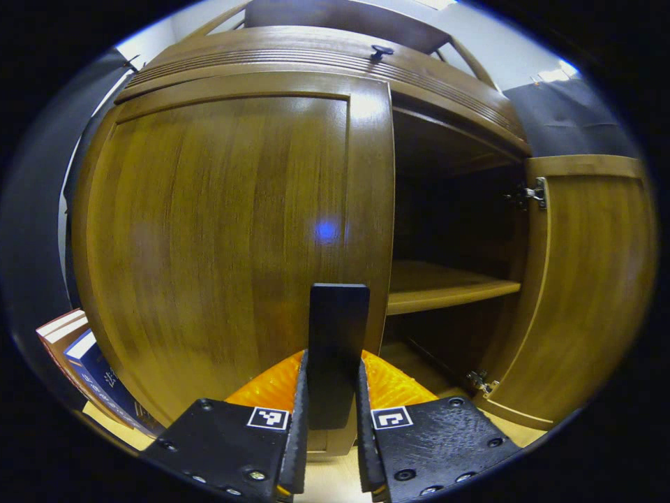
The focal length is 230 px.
Query: Calculate the distance from the black upright handle at 339,315 to pixel 296,396.
Result: approx. 6.1 cm
Query: Is distance camera to pixel 448,119 smaller than 30 cm? Write 1 for yes and 0 for no.
Result: 1
Query: Is it more than 10 cm from the camera to pixel 497,348? Write 1 for yes and 0 for no.
Result: 1
